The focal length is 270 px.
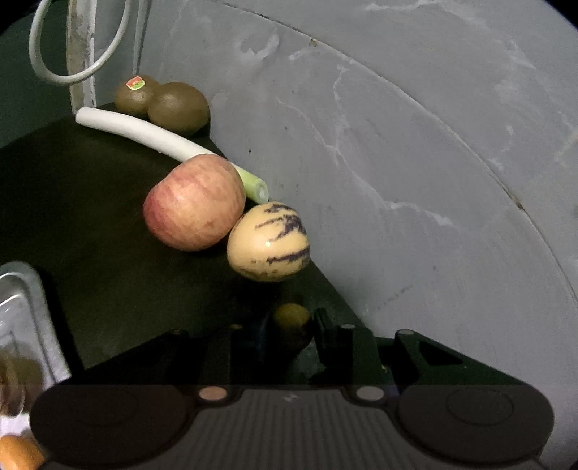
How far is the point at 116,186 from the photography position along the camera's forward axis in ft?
0.623

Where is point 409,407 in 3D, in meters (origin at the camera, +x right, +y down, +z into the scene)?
(0.028, 0.038, 0.052)

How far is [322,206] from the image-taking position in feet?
0.621

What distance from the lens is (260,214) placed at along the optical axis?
16.4cm

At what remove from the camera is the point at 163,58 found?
0.279 metres

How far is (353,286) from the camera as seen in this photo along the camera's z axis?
0.646 ft

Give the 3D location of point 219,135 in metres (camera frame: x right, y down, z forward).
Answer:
(-0.074, -0.118, 0.249)

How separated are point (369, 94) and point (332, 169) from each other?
0.185ft

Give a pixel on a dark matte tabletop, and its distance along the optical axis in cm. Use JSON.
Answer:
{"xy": [90, 202], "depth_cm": 17.4}

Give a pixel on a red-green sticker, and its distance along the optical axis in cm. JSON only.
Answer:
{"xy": [135, 83], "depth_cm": 21.1}

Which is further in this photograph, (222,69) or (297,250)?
(222,69)

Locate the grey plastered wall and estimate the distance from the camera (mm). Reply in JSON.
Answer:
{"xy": [397, 162], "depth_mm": 132}

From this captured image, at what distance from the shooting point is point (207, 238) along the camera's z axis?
15.3 centimetres

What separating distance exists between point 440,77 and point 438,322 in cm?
14.3

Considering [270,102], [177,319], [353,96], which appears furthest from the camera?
[270,102]

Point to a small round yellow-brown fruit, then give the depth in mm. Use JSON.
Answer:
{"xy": [292, 318], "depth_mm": 132}

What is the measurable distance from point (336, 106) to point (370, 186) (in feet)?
0.176

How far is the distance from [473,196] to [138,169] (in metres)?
0.252

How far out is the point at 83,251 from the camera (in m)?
0.153

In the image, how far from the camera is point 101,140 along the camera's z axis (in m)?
0.209

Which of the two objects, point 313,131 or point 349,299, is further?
point 349,299
